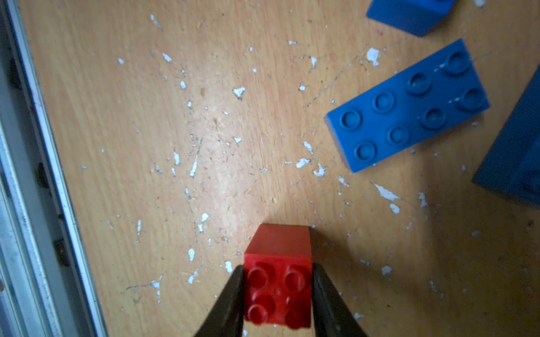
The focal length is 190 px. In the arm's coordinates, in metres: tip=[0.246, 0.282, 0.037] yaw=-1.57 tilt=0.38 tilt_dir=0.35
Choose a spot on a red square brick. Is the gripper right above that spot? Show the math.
Red square brick: at (279, 291)
Going straight down, the gripper lands at: (274, 274)
Gap right in the image ≈ 0.003 m
Gap up in the image ≈ -0.001 m
Image right, in the arm's axes = (cos(yaw), sin(yaw)) = (cos(-1.57), sin(-1.57)) = (0.001, -1.000)
Image up, in the arm's axes = (-sin(yaw), cos(yaw)) = (1.000, 0.001)
Move = gap right × image right + gap up × image up = 0.003 × (0.001, -1.000) + (-0.001) × (1.000, 0.001) = (-0.001, -0.003) m
New position = tip + move = (0.246, 0.282) + (-0.001, -0.003) = (0.245, 0.279) m
Distance to move = √((-0.001)² + (-0.003)²) = 0.003 m
Lined up (within 0.02 m)? 0.003 < 0.02, so yes
